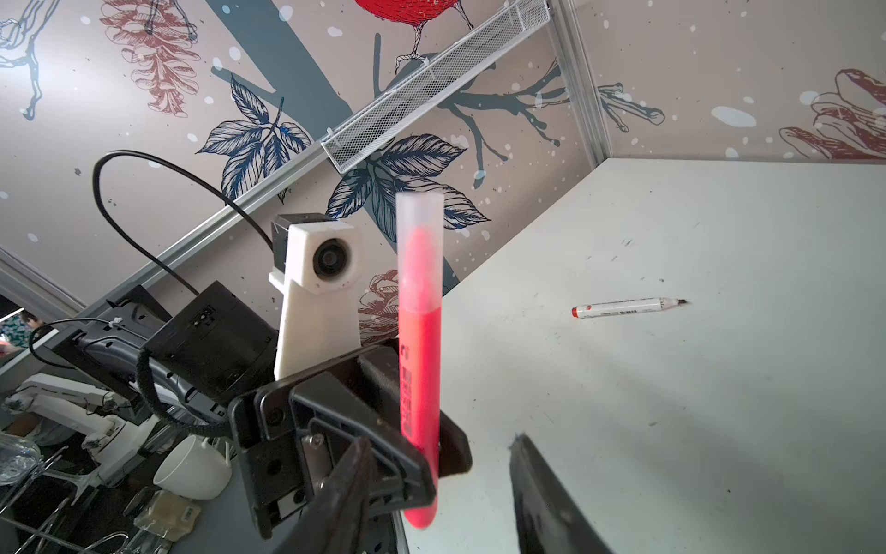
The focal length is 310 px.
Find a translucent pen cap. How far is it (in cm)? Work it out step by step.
Location: (420, 206)
Endpoints: (419, 192), (419, 312)
Size in the image = 312 - 192 = 120 px
Actual size ≈ 3.6 cm
Distance = focal length * actual size / size in the image = 310 * 3.6 / 120 = 9.3 cm
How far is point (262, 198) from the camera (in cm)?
54.2
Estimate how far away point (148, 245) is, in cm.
53.3
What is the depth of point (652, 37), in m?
0.543
